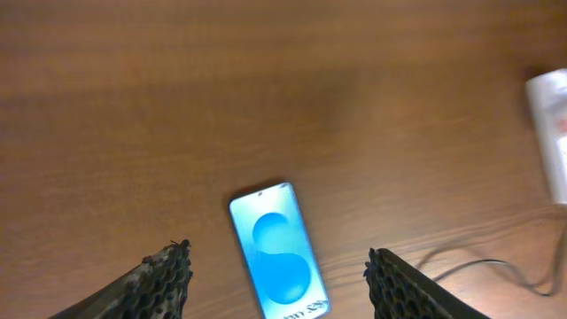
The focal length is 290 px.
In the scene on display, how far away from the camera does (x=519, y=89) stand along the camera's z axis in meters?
0.456

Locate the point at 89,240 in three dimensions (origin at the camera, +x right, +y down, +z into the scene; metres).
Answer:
(-0.191, 0.079, 0.279)

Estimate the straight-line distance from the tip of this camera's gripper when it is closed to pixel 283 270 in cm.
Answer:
23.9

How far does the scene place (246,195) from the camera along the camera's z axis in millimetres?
317

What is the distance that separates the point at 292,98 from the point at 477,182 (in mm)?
298

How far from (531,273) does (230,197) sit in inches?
18.06

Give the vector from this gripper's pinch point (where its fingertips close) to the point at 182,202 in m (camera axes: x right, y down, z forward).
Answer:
(-0.107, 0.011, 0.210)

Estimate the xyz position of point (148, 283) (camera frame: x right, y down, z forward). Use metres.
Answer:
(-0.033, 0.030, 0.069)

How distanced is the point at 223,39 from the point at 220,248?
238 millimetres

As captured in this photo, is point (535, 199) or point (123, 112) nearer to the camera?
point (123, 112)

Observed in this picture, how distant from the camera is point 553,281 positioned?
1.426ft

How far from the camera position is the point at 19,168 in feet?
0.886

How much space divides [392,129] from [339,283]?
8.19 inches

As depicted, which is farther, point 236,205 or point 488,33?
point 488,33

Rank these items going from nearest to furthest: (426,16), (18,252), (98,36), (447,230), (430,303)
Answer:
1. (430,303)
2. (18,252)
3. (98,36)
4. (447,230)
5. (426,16)

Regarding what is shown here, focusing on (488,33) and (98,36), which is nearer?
(98,36)

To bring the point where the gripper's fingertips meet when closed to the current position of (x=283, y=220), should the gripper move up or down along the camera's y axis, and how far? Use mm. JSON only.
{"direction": "down", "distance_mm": 34}

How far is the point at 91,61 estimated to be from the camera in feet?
0.969

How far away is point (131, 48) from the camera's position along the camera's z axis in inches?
12.08

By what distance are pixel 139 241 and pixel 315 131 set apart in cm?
22.9

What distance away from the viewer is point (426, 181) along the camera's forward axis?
0.390 metres

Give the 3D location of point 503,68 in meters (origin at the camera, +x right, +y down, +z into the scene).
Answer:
(0.348, -0.145, 0.451)

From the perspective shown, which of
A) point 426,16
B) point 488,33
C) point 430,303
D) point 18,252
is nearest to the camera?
point 430,303

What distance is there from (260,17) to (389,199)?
0.921ft

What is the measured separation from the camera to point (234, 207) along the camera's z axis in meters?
0.310

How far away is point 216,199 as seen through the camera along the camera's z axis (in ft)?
1.033

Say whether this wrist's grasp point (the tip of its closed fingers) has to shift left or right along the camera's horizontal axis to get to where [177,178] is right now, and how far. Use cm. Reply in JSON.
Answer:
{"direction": "left", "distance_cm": 11.2}
